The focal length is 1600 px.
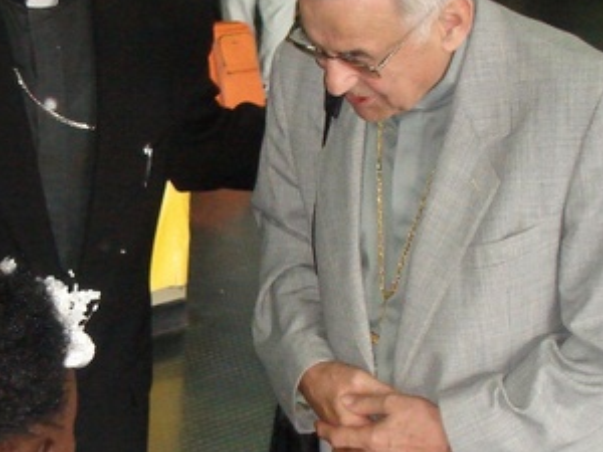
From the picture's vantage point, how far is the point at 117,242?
220 cm

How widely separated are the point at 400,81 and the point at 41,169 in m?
0.55

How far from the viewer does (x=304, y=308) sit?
7.25 ft

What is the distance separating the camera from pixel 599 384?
1.91 metres

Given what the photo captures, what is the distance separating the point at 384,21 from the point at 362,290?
0.39 meters

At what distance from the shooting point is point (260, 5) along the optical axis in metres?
8.77

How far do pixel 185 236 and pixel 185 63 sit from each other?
327 cm

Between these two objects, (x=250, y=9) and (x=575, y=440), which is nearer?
(x=575, y=440)

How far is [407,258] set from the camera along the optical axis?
204 cm

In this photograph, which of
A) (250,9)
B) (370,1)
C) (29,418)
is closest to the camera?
(29,418)

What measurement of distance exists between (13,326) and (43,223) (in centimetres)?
73

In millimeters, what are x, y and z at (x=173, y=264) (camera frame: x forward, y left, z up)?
(5550, 443, -132)

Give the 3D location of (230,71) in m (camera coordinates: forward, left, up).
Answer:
(2.37, 0.11, 0.23)

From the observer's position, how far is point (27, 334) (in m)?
1.44

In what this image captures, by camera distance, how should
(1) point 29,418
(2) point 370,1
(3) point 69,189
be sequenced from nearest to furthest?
(1) point 29,418, (2) point 370,1, (3) point 69,189

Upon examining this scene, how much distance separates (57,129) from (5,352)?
0.83 metres

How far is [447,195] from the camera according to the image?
6.45 feet

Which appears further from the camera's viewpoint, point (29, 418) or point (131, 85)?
point (131, 85)

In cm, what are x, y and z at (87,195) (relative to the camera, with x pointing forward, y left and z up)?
(220, 30, 4)

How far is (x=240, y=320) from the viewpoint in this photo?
18.6 ft

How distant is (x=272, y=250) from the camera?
90.1 inches

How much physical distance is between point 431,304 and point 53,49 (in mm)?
650

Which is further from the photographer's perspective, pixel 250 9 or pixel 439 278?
pixel 250 9
